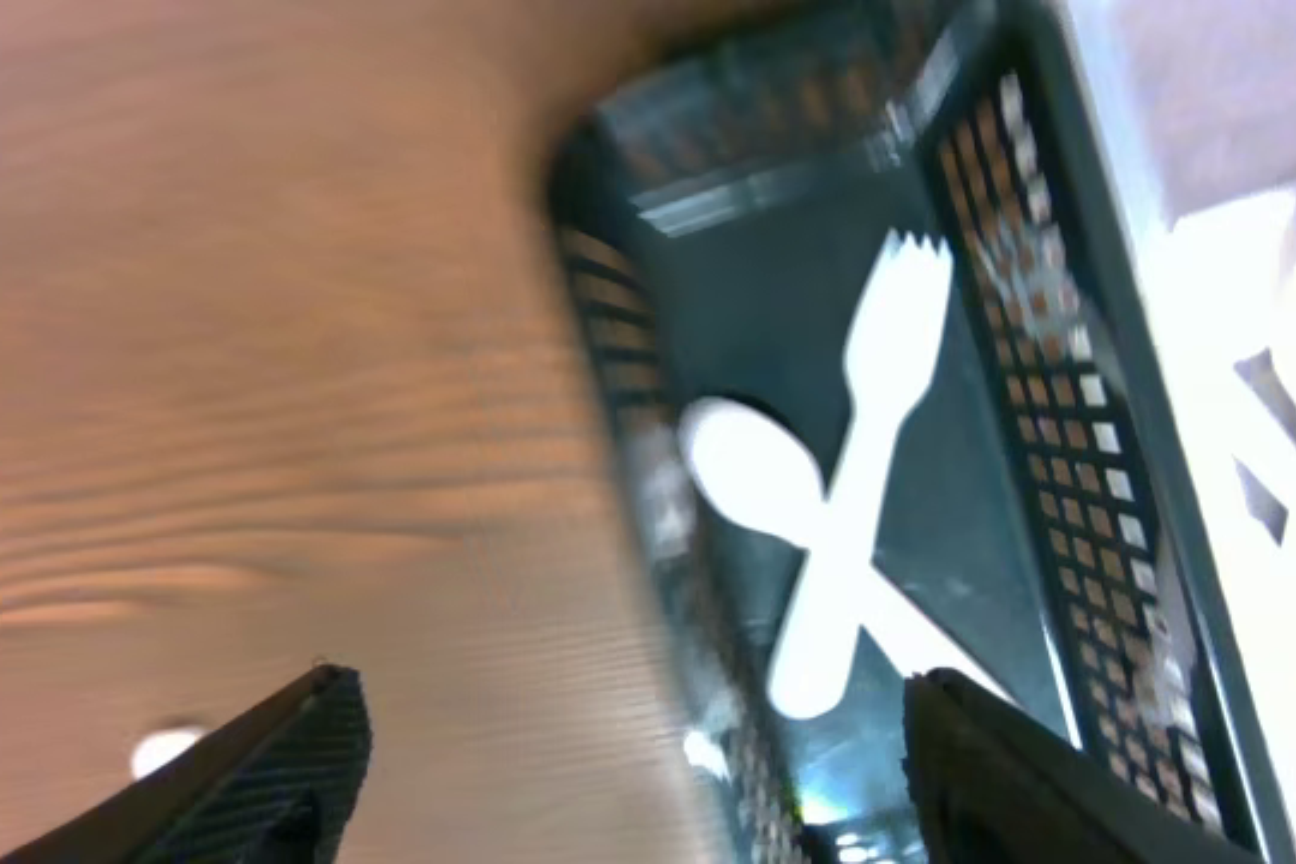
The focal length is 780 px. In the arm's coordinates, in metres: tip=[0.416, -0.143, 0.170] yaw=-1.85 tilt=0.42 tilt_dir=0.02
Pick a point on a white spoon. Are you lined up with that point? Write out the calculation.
White spoon: pixel (752, 466)
Going straight down, the gripper lands at: (675, 533)
Gap right in the image ~ 0.022 m
Gap up in the image ~ 0.013 m
Image right, in the arm's axes = (cos(yaw), sin(yaw)) = (cos(-1.85), sin(-1.85)) = (-0.276, -0.961)
Image up, in the arm's axes = (-sin(yaw), cos(yaw)) = (0.961, -0.276)
Move = gap right * image right + gap up * image up = 0.022 * (-0.276, -0.961) + 0.013 * (0.961, -0.276) = (0.006, -0.025) m
New position = tip + move = (0.416, -0.143) + (0.006, -0.025) = (0.422, -0.168) m
Distance to move = sqrt(0.006**2 + (-0.025)**2) = 0.026 m
Lined up (within 0.02 m)? 0.026 >= 0.02, so no
